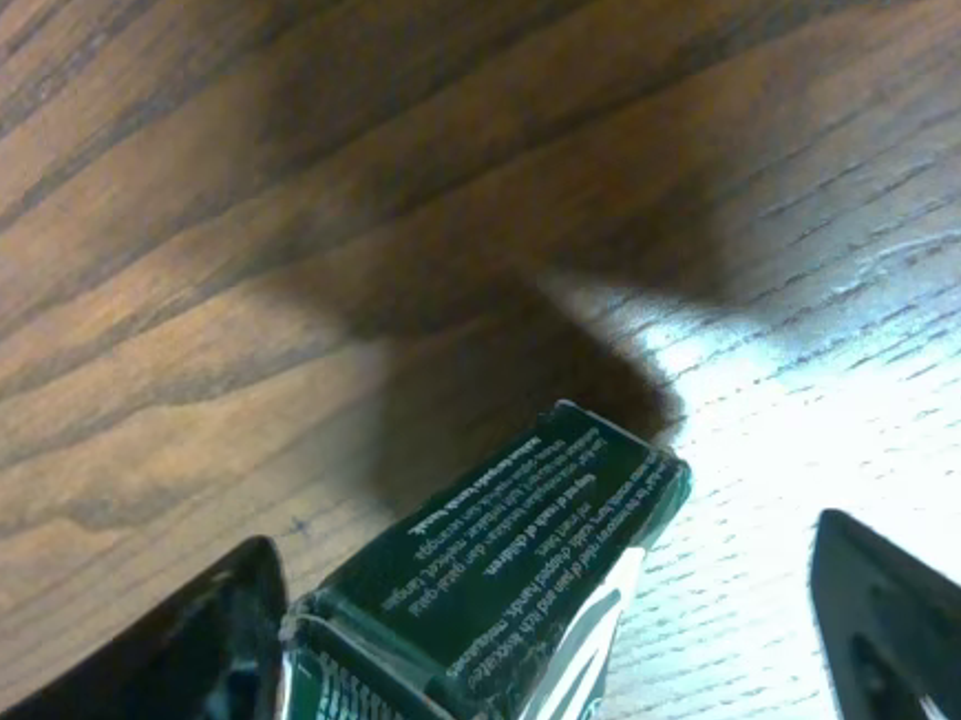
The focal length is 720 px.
Measured sideways from the fingers, the position of the dark green Zam-Buk box @ (451,632) is 0.008 metres to the left.
